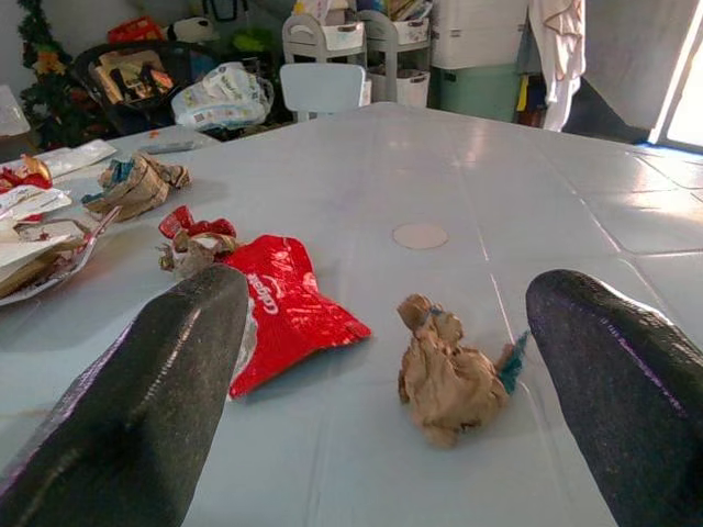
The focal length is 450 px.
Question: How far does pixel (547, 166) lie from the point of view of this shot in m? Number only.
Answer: 0.527

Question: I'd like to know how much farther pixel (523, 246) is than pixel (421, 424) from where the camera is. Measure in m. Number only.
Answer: 0.167

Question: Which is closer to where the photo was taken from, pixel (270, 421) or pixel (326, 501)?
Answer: pixel (326, 501)

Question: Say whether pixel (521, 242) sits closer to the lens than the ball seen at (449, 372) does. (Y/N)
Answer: N

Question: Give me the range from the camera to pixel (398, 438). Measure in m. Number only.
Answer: 0.222

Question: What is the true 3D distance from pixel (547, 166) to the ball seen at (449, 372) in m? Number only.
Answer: 0.403

